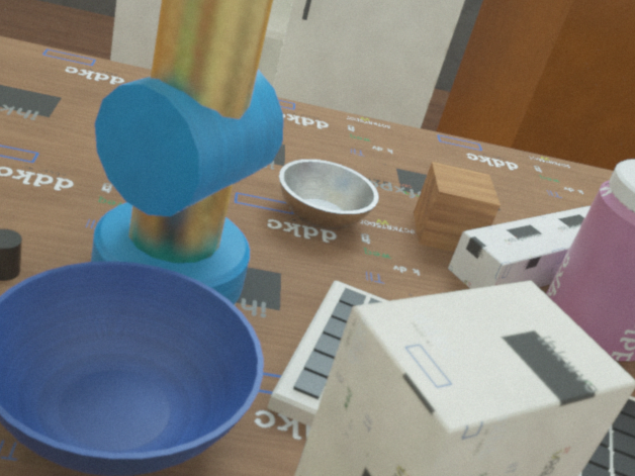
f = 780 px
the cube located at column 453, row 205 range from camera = 625 mm
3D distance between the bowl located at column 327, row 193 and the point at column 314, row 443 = 376 mm
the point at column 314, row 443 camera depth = 304 mm
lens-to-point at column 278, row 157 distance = 713 mm
